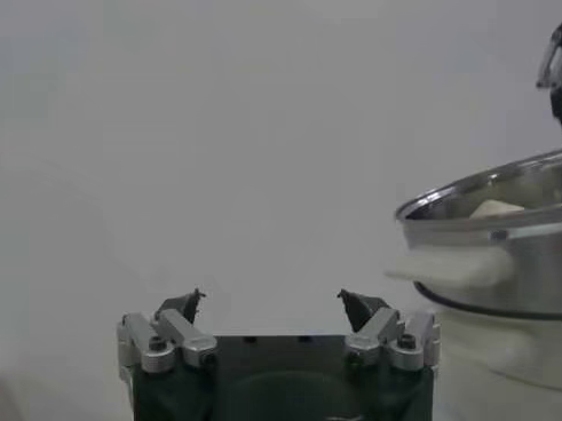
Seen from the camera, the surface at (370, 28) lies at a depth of 66.4 cm.
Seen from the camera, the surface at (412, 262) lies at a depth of 30.7 cm.
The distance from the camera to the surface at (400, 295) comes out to 67.9 cm.
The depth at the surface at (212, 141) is 61.1 cm.
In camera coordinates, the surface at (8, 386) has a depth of 56.8 cm.
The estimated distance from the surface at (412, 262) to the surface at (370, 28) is 50.5 cm.
